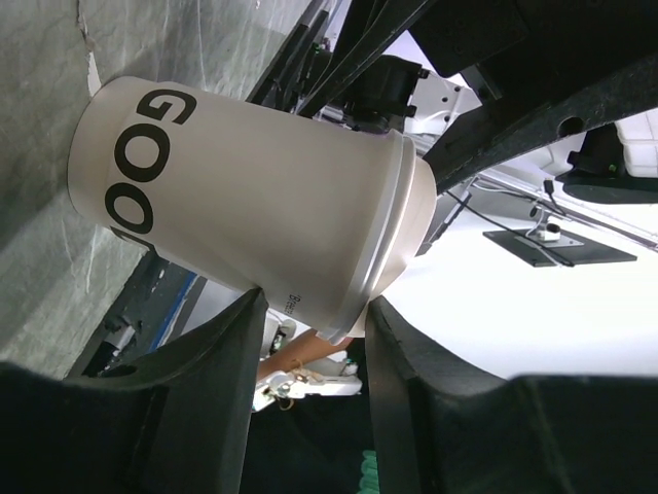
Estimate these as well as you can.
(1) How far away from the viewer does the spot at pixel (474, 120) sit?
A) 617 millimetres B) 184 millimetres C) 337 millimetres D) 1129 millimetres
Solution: B
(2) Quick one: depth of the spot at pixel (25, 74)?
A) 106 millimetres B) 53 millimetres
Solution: A
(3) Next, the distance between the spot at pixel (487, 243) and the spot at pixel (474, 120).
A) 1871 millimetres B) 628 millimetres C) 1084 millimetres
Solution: C
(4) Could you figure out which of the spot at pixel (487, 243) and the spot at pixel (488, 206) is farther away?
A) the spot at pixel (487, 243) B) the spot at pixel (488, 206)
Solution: A
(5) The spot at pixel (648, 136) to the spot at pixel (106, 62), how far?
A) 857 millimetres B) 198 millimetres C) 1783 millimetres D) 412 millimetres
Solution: D
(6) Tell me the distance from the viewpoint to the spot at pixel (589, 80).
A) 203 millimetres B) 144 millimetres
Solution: B
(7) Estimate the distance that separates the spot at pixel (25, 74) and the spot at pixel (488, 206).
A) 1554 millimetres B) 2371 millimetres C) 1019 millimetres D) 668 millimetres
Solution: C
